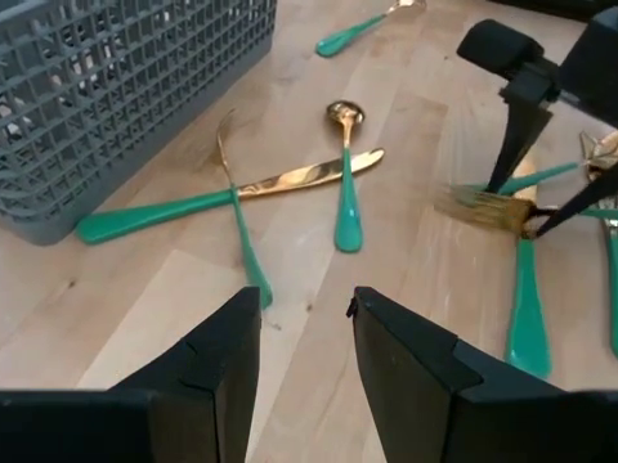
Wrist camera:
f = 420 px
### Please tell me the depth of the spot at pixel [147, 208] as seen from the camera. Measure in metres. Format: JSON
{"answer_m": 0.267}

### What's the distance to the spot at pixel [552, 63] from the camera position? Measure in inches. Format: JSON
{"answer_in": 10.8}

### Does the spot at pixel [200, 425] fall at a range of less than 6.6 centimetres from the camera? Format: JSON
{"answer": true}

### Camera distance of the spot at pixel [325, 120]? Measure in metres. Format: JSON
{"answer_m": 0.360}

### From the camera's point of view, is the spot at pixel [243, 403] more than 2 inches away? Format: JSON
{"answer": true}

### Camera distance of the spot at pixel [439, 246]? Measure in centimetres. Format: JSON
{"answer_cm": 28.5}

